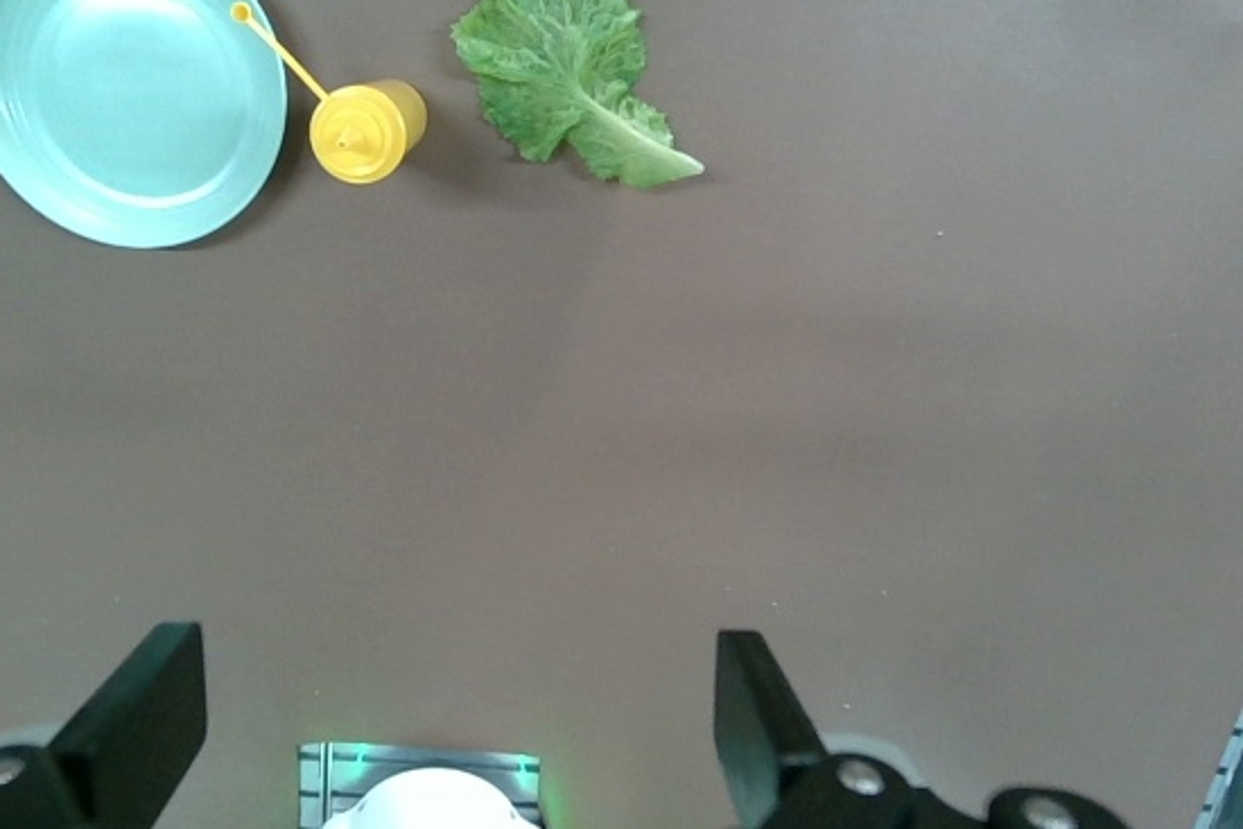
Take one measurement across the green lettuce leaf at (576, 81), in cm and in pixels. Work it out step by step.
Physical span ~ 10.9 cm
Opposite edges: (487, 118), (646, 53)
Span in the image = sqrt((646 - 487)**2 + (118 - 53)**2) = 172 px
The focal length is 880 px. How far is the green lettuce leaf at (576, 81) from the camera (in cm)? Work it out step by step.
Depth = focal length * physical span / span in the image = 880 * 10.9 / 172 = 55.8 cm
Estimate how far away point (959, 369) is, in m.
0.62
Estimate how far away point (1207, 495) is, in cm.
65.4
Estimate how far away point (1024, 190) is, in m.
0.59
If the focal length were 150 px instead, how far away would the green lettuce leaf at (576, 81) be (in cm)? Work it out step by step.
Depth = focal length * physical span / span in the image = 150 * 10.9 / 172 = 9.5 cm
